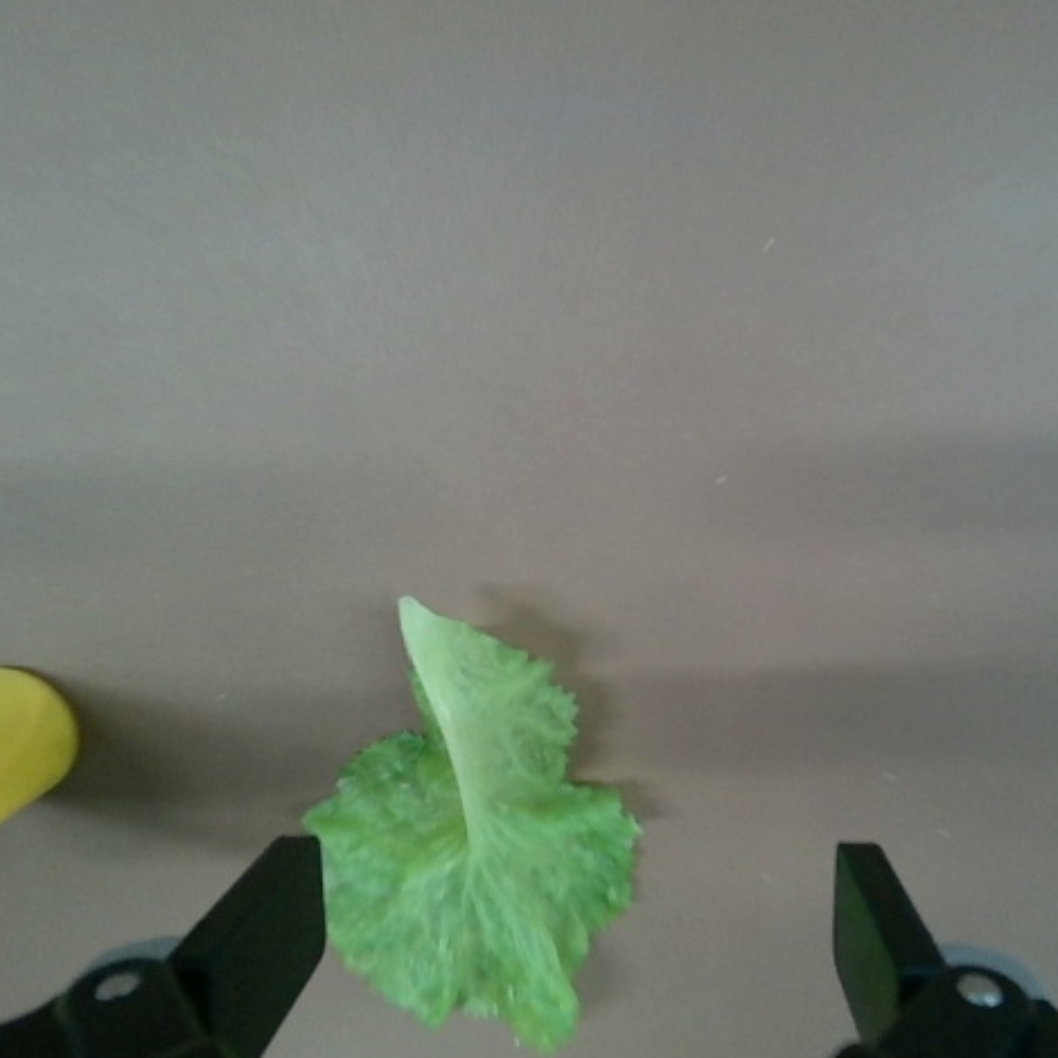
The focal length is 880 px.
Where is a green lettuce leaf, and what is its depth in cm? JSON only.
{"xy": [474, 869], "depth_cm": 29.0}
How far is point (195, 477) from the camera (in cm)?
28.0
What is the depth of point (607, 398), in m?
0.274
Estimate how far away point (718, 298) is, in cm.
26.7
